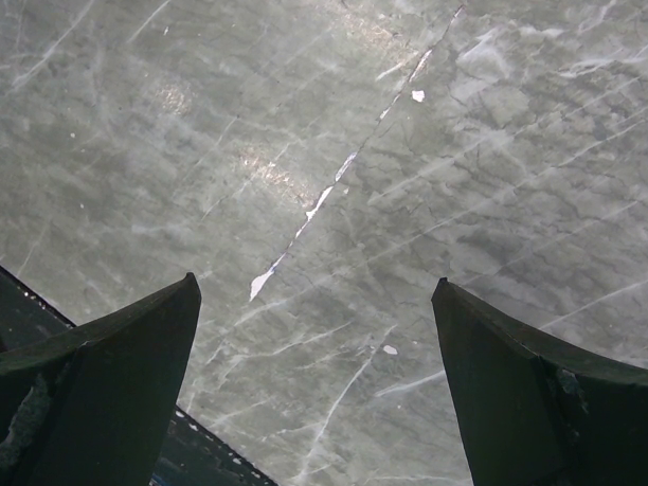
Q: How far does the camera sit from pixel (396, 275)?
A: 234 mm
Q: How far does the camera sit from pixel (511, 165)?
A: 207 mm
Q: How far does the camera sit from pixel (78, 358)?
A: 82 mm
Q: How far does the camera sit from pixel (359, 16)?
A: 205 mm
